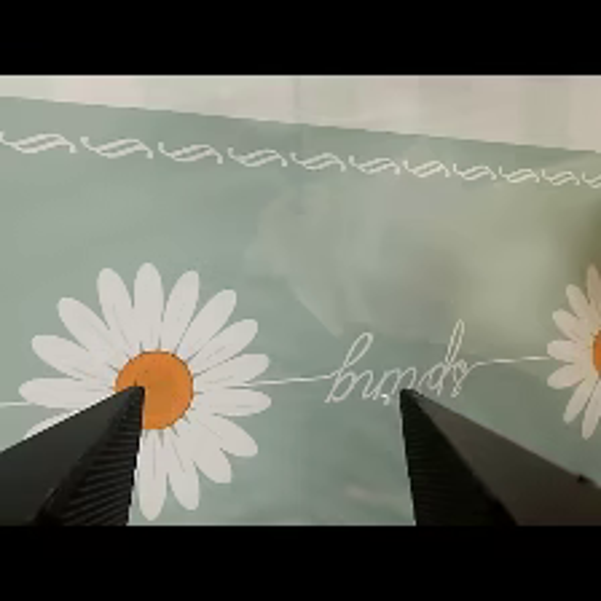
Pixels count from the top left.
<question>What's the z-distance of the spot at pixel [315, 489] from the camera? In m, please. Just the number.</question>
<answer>0.348</answer>
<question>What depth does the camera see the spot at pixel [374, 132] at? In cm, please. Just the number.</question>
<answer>35.6</answer>
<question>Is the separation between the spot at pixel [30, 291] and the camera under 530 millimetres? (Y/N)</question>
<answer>Y</answer>
